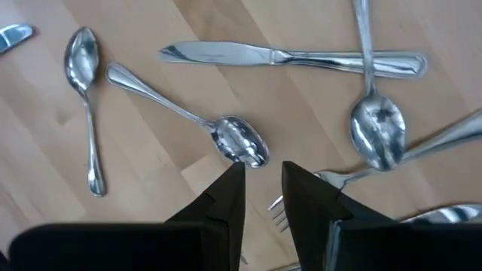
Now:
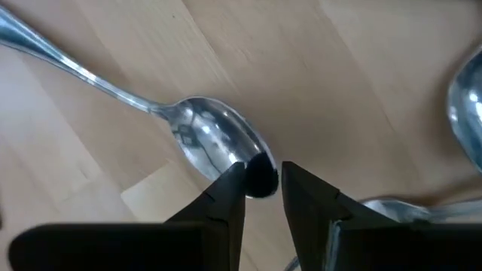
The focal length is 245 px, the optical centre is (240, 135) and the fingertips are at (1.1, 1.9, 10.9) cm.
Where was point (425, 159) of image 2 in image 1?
[344, 150]
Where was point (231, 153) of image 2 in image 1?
[244, 147]
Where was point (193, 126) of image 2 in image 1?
[224, 132]
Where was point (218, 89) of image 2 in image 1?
[237, 112]
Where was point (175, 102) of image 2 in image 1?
[213, 119]
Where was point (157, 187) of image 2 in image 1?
[202, 167]
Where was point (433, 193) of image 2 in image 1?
[350, 168]
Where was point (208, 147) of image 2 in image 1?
[231, 144]
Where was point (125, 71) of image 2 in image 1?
[186, 101]
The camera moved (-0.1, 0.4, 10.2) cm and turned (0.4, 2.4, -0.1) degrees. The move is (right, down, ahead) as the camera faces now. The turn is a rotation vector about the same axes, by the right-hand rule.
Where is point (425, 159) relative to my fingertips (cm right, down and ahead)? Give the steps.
Same point in image 1: (344, 150)
Lens distortion: small
Corrected for the turn = (344, 150) rotated by (-0.4, -2.4, 0.1) degrees = (332, 152)
Disparity in x = 332 - 425 = -93 px
Pixels from centre = 332 - 240 = 92 px
Depth = (focal length * move right - pixels from centre * move ahead) / disparity = (245 * (-0.1) - 92 * 10.2) / (-93) = (-24.5 - 938.4) / (-93) = -962.9 / (-93) = 10.4 cm
Right of the camera = (x - centre x) * depth / focal length = (425 - 240) * 10.4 / 245 = 7.9 cm
Down from the camera = (y - centre y) * depth / focal length = (159 - 135) * 10.4 / 245 = 1.0 cm
From the fingertips = (right, down, depth) - fingertips = (7.9, 1.0, 10.4) - (1.1, 1.9, 10.9) = (6.8, -0.9, -0.5) cm
If I closed now, would that point be between the fingertips? no
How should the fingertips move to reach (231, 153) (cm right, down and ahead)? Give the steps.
Same point in image 1: (244, 147)
Lens distortion: small
Corrected for the turn = (244, 147) rotated by (-0.4, -2.4, 0.1) degrees = (234, 149)
Disparity in y = 149 - 153 = -4 px, too small to triangulate
Depth by eye ~ 11.1 cm
Right of the camera = (x - centre x) * depth / focal length = (231 - 240) * 11.1 / 245 = -0.4 cm
Down from the camera = (y - centre y) * depth / focal length = (153 - 135) * 11.1 / 245 = 0.8 cm
From the fingertips = (right, down, depth) - fingertips = (-0.4, 0.8, 11.1) - (1.1, 1.9, 10.9) = (-1.5, -1.1, 0.2) cm
If I closed now, would that point be between the fingertips? maybe
